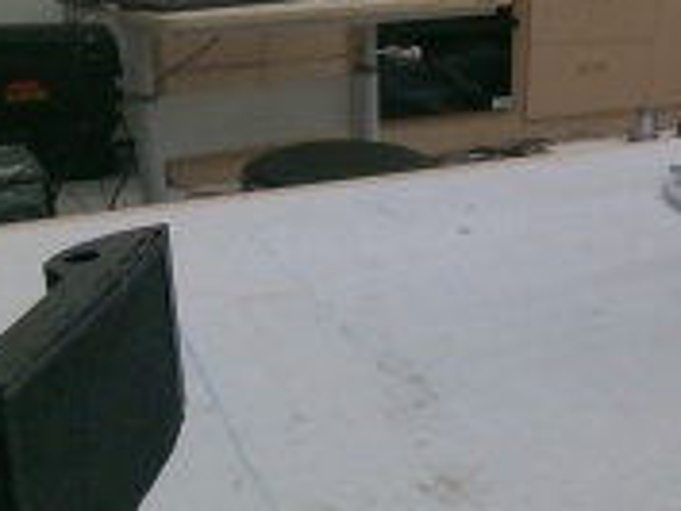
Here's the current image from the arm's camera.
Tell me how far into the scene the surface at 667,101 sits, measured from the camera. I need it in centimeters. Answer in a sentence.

Measured from the camera, the surface at 667,101 is 309.5 centimeters away.

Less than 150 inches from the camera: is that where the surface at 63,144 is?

yes

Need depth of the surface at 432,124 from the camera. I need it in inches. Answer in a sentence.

Looking through the camera, the surface at 432,124 is about 113.4 inches away.

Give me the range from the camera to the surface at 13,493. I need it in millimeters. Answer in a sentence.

Seen from the camera, the surface at 13,493 lies at a depth of 63 millimeters.

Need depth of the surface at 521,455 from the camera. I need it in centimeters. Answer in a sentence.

The surface at 521,455 appears at a camera distance of 22.8 centimeters.

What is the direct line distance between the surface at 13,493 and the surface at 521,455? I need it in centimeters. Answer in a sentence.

The surface at 13,493 and the surface at 521,455 sit about 18.4 centimeters from each other.

